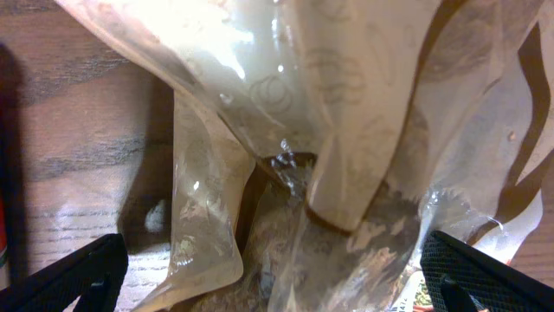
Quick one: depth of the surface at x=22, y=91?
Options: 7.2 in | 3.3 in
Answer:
3.3 in
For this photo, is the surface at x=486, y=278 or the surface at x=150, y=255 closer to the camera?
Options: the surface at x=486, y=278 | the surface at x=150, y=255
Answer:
the surface at x=486, y=278
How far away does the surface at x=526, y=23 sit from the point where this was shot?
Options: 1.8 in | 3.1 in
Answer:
3.1 in
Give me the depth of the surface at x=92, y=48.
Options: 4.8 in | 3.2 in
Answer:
3.2 in
